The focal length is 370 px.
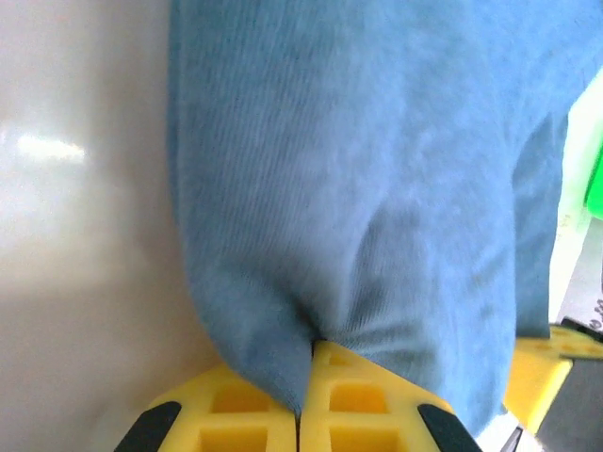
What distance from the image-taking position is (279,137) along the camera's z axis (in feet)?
0.239

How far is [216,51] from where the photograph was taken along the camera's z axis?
0.063 metres

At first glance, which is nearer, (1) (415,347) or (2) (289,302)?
(2) (289,302)

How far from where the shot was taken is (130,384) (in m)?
0.072

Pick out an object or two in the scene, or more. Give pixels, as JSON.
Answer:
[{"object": "blue cloth", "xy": [358, 187]}]

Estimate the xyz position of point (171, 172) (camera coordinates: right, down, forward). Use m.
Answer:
(-0.022, -0.010, 0.067)

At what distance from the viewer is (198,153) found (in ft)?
0.218

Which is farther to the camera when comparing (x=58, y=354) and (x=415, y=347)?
(x=415, y=347)

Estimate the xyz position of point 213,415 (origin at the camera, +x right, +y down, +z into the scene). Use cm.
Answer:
(-1.3, 3.1, 6.0)

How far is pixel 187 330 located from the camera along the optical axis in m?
0.079

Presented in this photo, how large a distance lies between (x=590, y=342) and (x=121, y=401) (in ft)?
0.666

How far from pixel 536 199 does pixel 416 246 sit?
15.0cm

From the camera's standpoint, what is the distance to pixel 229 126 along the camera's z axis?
0.221 ft

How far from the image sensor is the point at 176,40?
6.1cm

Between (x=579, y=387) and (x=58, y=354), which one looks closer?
(x=58, y=354)

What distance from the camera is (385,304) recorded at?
0.362 feet

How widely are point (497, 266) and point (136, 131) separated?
154 millimetres
